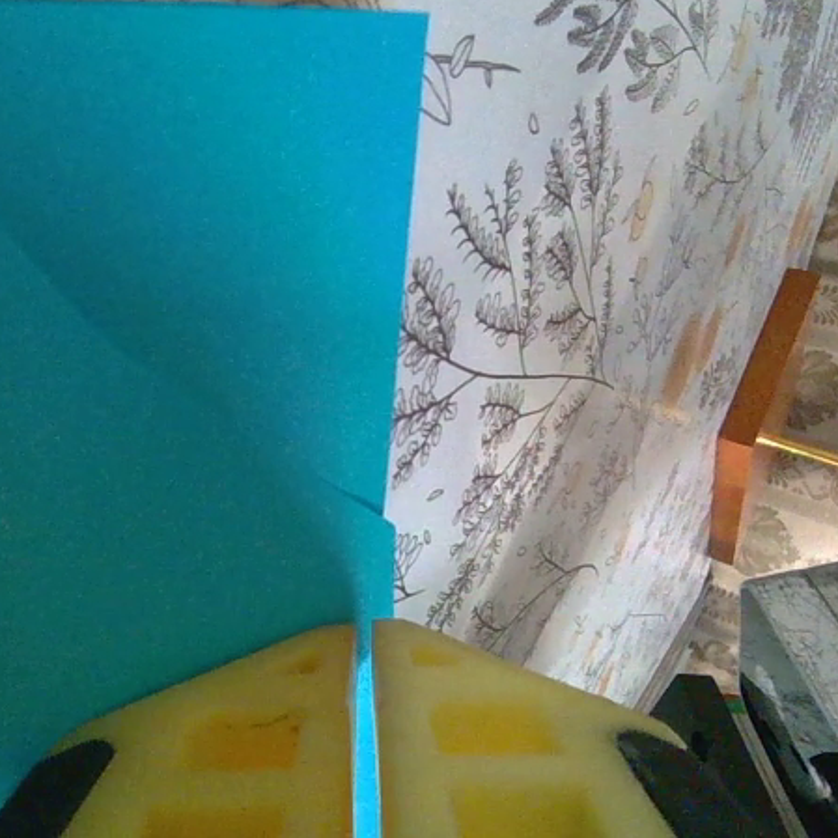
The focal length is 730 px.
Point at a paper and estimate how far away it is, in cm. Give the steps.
Position in the image: (66, 474)
Edge pixels: (53, 739), (87, 5)
Size in pixels = √((87 − 53)² + (739 − 5)²) = 735 px
Actual size ≈ 5.9 cm
Depth = focal length × actual size / size in pixels = 730 × 5.9 / 735 = 5.9 cm
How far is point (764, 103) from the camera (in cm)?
24.1
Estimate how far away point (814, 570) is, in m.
0.12
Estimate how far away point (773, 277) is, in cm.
39.0
